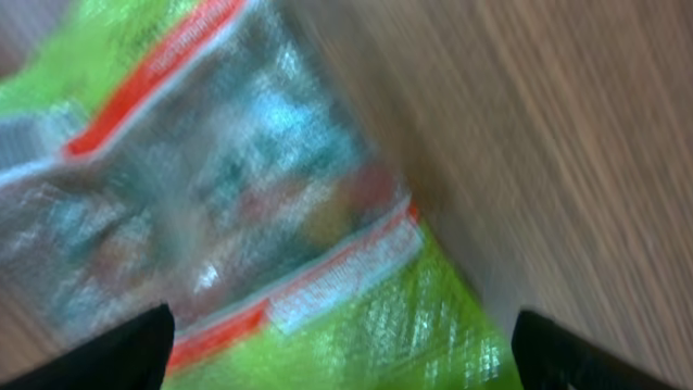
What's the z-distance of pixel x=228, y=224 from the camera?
~13.0 cm

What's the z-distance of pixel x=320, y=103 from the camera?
~11.9 cm

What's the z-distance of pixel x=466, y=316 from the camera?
~13.8 cm

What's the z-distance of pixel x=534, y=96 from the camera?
~11.9 cm

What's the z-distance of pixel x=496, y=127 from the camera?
~12.2 cm

